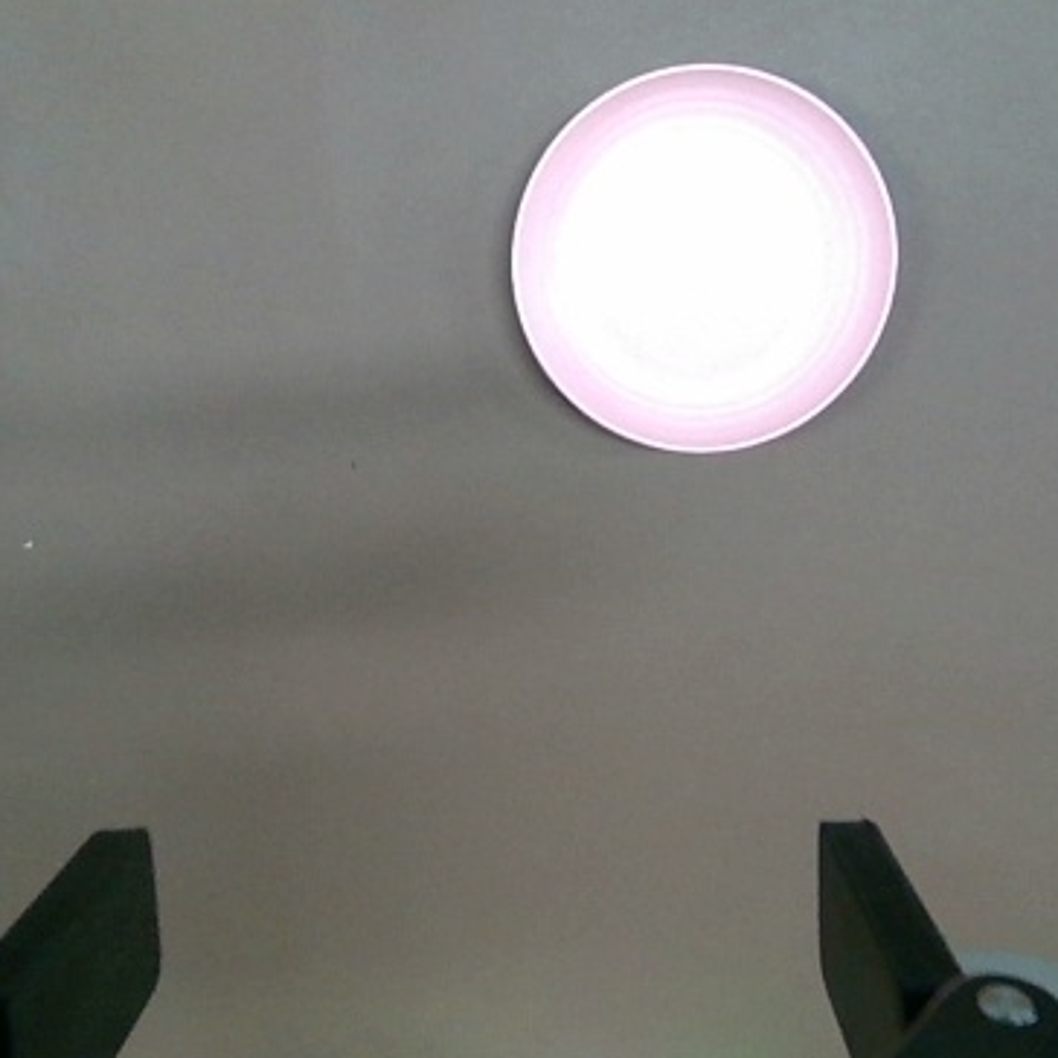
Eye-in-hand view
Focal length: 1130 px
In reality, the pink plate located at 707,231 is 0.196 m wide.
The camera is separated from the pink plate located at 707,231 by 0.585 m.
